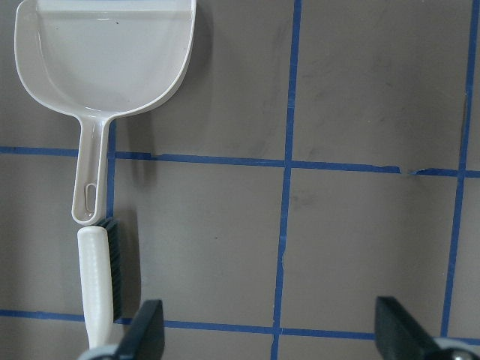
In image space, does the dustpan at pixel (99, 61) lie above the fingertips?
Yes.

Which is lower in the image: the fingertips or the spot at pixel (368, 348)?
The spot at pixel (368, 348) is lower in the image.

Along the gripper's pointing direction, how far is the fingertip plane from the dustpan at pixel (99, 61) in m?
The dustpan at pixel (99, 61) lies ahead of the gripper tips, along the gripper axis, by 0.331m.

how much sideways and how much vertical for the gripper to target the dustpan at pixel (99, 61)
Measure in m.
To aim the arm at the dustpan at pixel (99, 61), jog it 0.207m to the left and 0.190m up.

